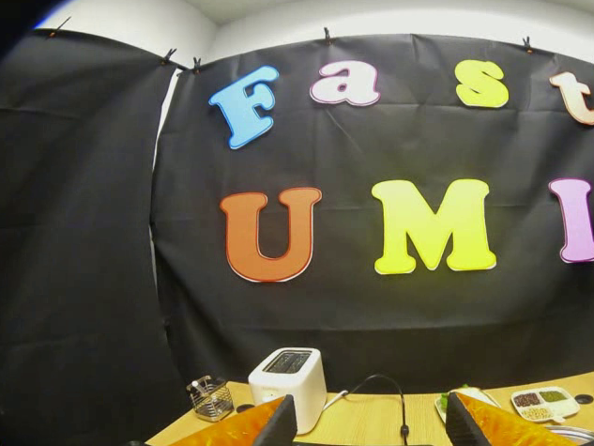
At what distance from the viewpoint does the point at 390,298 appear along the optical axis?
73.5 cm

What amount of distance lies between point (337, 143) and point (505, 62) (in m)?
0.728

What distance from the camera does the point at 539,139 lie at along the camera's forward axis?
26.58 inches

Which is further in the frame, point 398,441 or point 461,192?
point 461,192

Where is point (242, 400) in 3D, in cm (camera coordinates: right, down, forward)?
(-17.5, 50.1, 64.7)

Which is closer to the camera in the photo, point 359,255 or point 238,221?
point 359,255

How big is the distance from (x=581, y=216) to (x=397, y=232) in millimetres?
582

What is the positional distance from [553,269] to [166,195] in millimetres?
1218

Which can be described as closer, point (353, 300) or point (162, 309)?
point (353, 300)

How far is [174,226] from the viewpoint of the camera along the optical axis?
3.010 ft

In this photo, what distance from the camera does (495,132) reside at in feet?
2.382

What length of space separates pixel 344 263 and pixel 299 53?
34.24 inches

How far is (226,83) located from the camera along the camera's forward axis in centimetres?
100.7

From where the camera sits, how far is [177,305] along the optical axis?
2.903ft

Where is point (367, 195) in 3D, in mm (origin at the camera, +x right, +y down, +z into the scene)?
(188, -87, 801)

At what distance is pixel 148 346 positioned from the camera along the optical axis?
77.6 cm

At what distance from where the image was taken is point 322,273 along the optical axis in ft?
2.617
